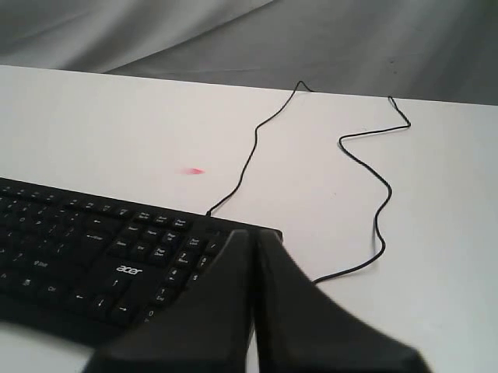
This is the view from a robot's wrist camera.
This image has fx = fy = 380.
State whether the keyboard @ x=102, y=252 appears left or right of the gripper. Left.
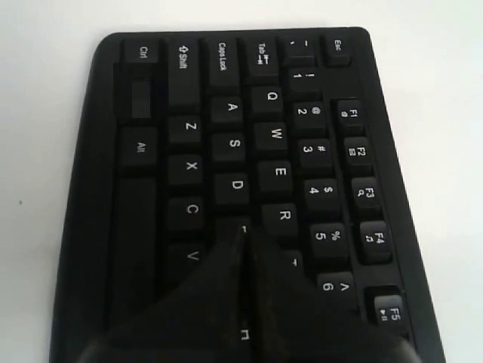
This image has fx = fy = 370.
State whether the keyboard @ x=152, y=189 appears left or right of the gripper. Left.
